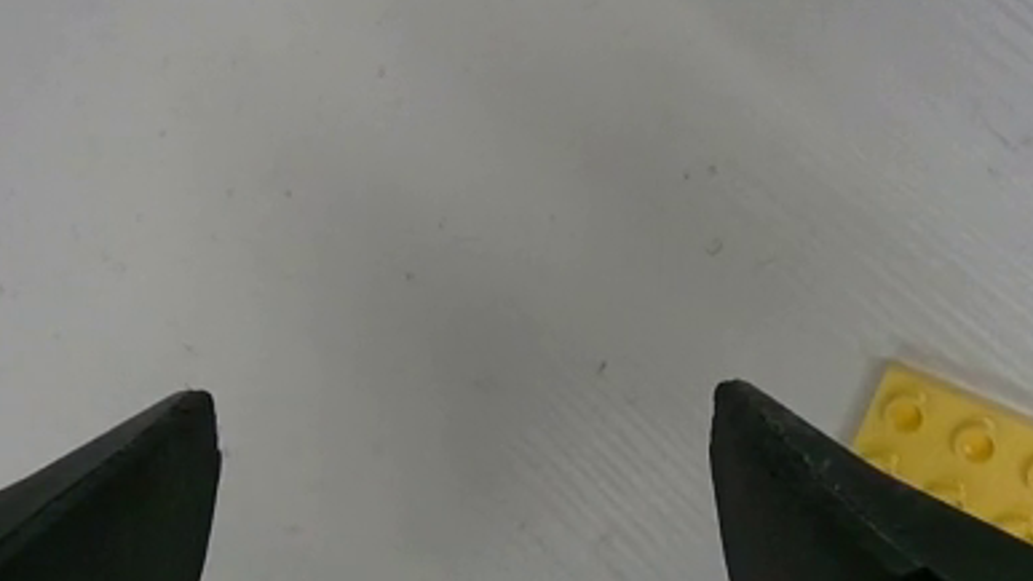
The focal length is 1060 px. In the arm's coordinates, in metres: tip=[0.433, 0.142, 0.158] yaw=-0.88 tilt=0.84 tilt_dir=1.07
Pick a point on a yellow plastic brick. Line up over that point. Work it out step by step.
Yellow plastic brick: at (1015, 472)
Where the gripper would land: (673, 295)
Gap right in the picture ~ 0.079 m
Gap up in the picture ~ -0.035 m
Picture right, in the arm's axes = (cos(yaw), sin(yaw)) = (cos(-0.88), sin(-0.88)) = (0.637, -0.771)
Picture up, in the arm's axes = (-sin(yaw), cos(yaw)) = (0.771, 0.637)
Move = gap right * picture right + gap up * picture up = 0.079 * (0.637, -0.771) + (-0.035) * (0.771, 0.637) = (0.023, -0.083) m
Target = tip + move = (0.433, 0.142) + (0.023, -0.083) = (0.456, 0.059) m
Length of the move = sqrt(0.023**2 + (-0.083)**2) = 0.086 m
Lined up to begin with (within 0.02 m)? 0.086 >= 0.02, so no
